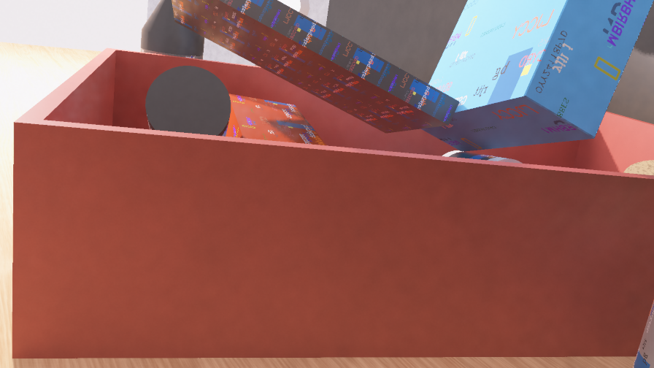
[request] Distance to pixel (511, 101) exceeds distance to pixel (279, 230) by how much? Tell me briefly.
[reply] Subtracting the depth of pixel (279, 230) from that of pixel (511, 101) gives 9.7 centimeters.
[request] Say how far pixel (511, 101) is from pixel (449, 318). Tell me briefly.
[reply] The direct distance between pixel (511, 101) and pixel (449, 318) works out to 15.6 centimeters.
[request] What's the z-distance of pixel (159, 220) from the camera? Tell me briefly.
[reply] Pixel (159, 220) appears at a camera distance of 30.2 centimeters.
[request] Please identify which of pixel (31, 267) and pixel (449, 318) is nearest the camera. Tell me briefly.
[reply] Depth-wise, of pixel (31, 267) and pixel (449, 318), the nearer is pixel (31, 267).
[request] What's the length of the vector from pixel (159, 220) to pixel (31, 267)? Tell me briefly.
[reply] The segment joining pixel (159, 220) and pixel (31, 267) has a length of 6.4 centimeters.
[request] Checking: how far is pixel (249, 342) from pixel (19, 304)? Tell me briefly.
[reply] The actual distance between pixel (249, 342) and pixel (19, 304) is close to 11.6 centimeters.
[request] Depth estimate for pixel (249, 342), please. Tell me briefly.
[reply] From the lens, pixel (249, 342) is about 33.3 centimeters away.
